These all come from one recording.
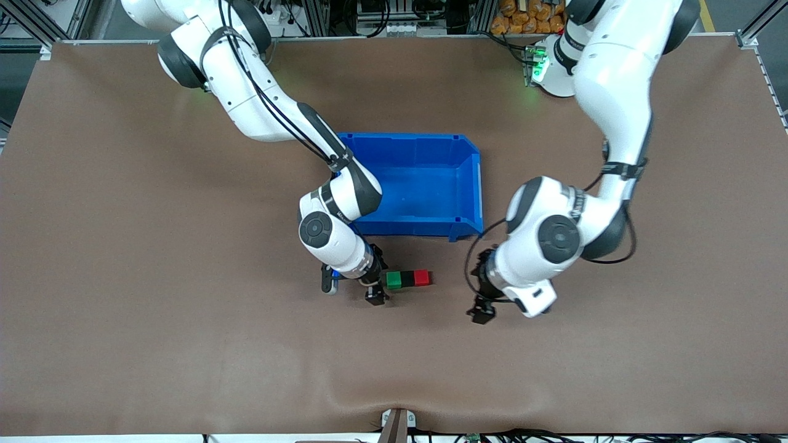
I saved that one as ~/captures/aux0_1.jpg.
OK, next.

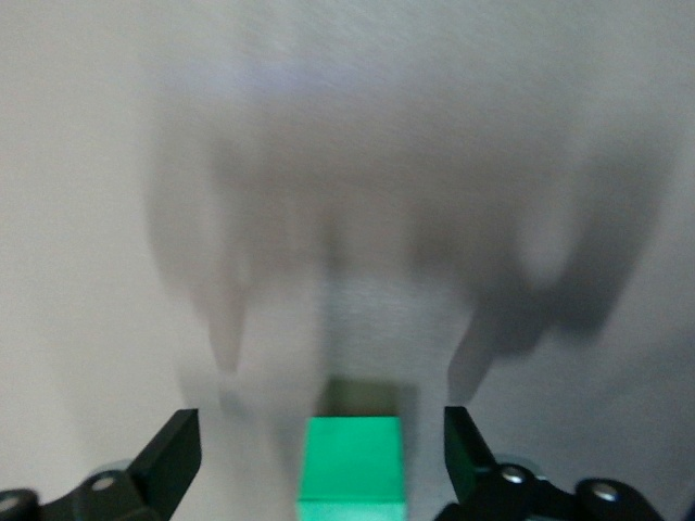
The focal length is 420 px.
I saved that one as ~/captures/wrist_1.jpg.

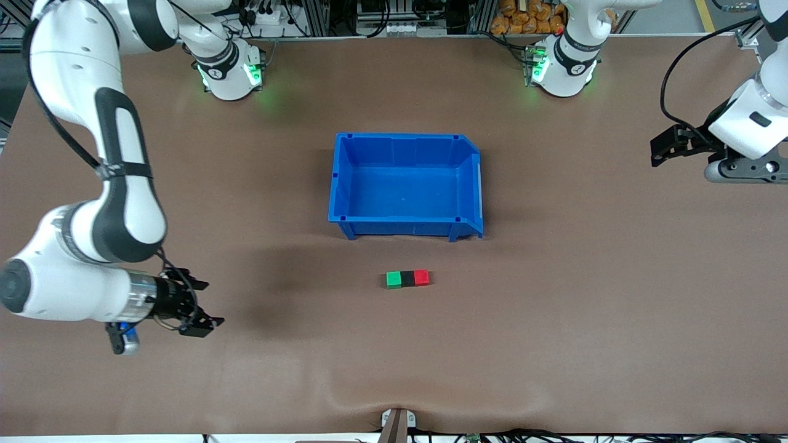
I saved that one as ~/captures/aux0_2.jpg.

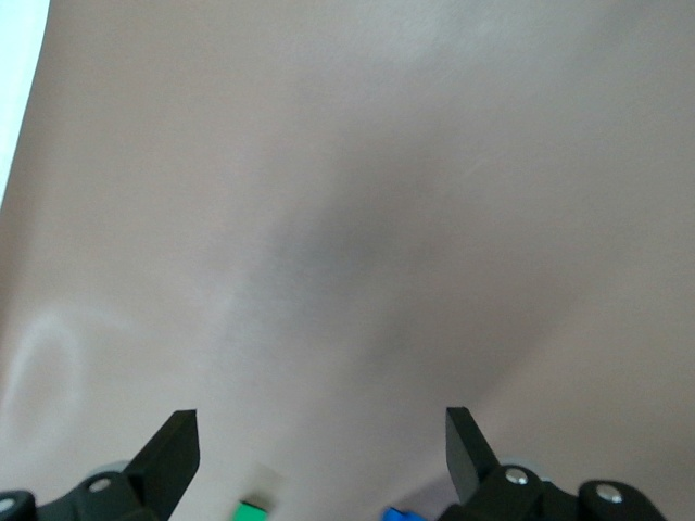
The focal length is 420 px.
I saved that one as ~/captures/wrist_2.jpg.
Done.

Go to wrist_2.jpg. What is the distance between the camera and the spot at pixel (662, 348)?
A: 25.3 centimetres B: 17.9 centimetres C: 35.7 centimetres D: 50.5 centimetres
C
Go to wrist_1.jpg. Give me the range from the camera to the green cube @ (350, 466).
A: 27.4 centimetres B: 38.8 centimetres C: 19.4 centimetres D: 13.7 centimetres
D
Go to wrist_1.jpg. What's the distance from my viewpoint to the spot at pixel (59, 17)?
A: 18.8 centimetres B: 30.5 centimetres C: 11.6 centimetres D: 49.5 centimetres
C
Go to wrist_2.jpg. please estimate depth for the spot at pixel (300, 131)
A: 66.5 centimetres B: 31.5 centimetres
B
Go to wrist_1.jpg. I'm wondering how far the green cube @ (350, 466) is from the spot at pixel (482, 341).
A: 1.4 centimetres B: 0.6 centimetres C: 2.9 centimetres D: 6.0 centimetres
D
